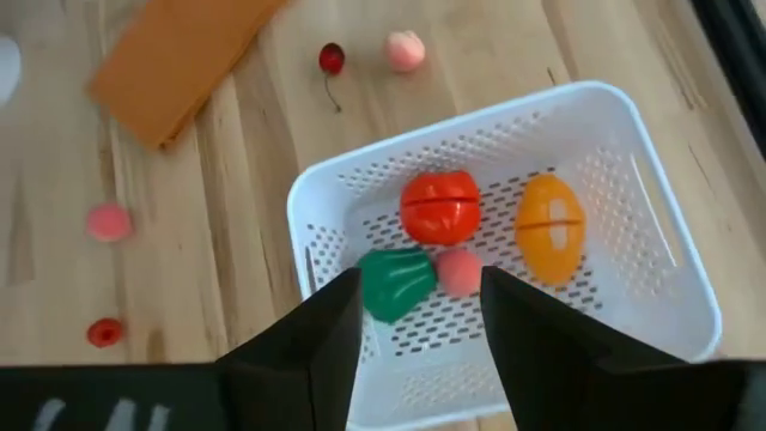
* **the red berry at x=330, y=54 L/R of the jaws:** Left.
* **the red tomato-like ball at x=439, y=210 L/R of the jaws:** Right.
* **fingers-to-red berry at x=330, y=54 vertical offset, tool frame:** 68 mm up.
* **the red berry at x=330, y=54 camera depth:** 314 mm.
* **camera range to the red tomato-like ball at x=439, y=210:** 243 mm.
